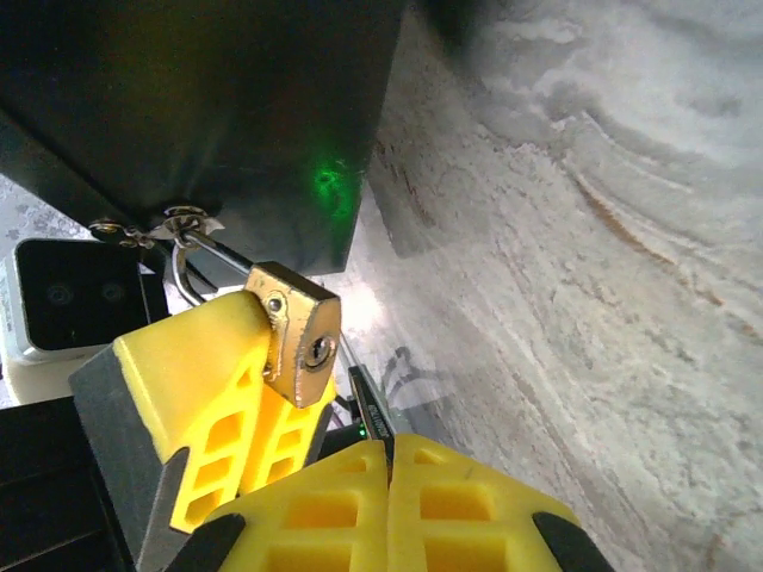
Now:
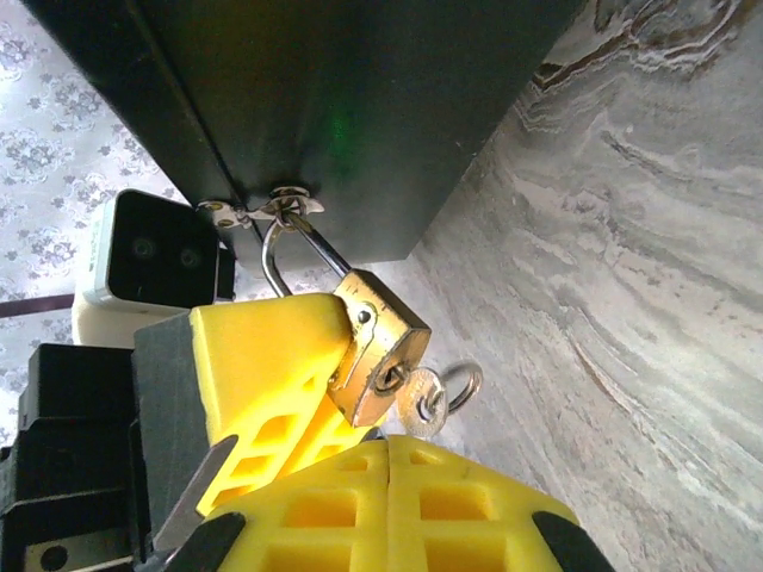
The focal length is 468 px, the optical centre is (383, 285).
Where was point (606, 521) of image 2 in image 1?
[624, 437]
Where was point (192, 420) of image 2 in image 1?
moved
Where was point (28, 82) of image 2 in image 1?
out of view
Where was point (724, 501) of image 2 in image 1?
out of view
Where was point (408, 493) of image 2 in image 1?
on the gripper
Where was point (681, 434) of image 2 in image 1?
out of view
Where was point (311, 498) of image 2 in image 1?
on the gripper
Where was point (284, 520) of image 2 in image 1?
on the gripper
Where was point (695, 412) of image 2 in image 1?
out of view
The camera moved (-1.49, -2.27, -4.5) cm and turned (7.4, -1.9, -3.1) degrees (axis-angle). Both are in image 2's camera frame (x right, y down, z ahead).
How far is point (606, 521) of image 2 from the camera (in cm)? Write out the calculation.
Match in image 1: (624, 437)
Lens distortion: small
Corrected for the turn = (624, 437) rotated by (-7.4, 1.9, 3.1) degrees = (647, 525)
Shift in x = 647 - 606 = 41 px
Pixels from centre = 647 - 383 = 264 px
Depth = (focal length · move right - pixels from centre · move ahead) / shift = (468 · (-1.49) - 264 · (-4.5)) / 41 = (-697.32 - (-1188)) / 41 = 490.68 / 41 = 12.0 cm
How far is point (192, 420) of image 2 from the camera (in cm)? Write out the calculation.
Match in image 1: it moved, so can't triangulate
Depth by eye ≈ 10.8 cm
